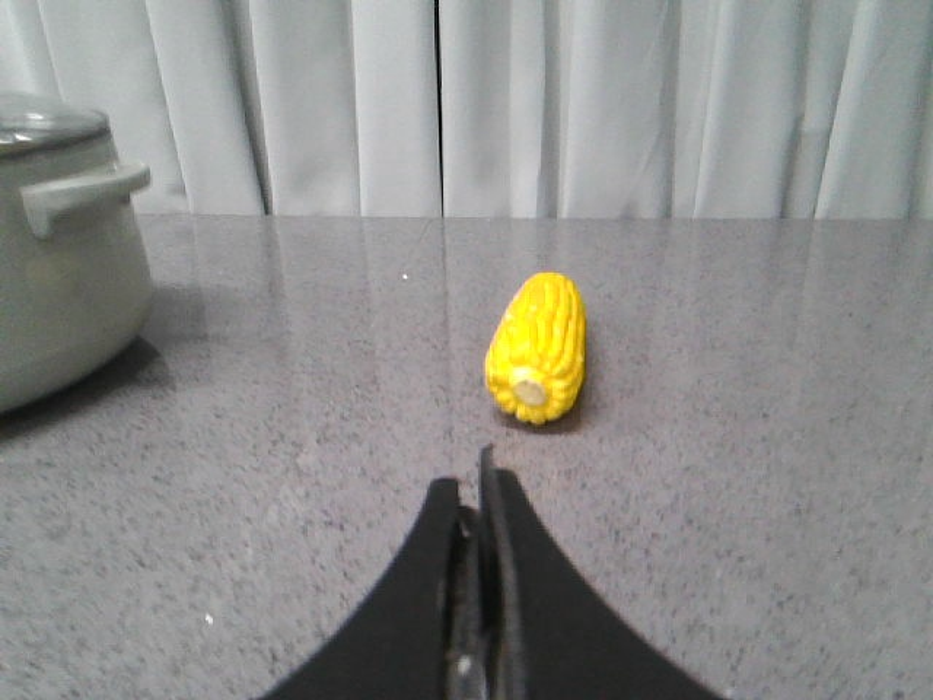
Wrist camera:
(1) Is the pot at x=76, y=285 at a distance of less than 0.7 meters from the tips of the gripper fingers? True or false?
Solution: True
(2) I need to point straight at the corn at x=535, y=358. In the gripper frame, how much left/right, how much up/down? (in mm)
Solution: Right: 32 millimeters, down: 66 millimeters
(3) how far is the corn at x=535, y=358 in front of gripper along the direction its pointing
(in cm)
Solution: 23.3 centimeters
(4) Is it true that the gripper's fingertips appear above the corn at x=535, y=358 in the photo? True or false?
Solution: False
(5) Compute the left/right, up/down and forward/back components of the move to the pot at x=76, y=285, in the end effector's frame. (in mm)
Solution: Left: 210 millimeters, down: 41 millimeters, forward: 271 millimeters
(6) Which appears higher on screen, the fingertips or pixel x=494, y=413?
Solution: Pixel x=494, y=413
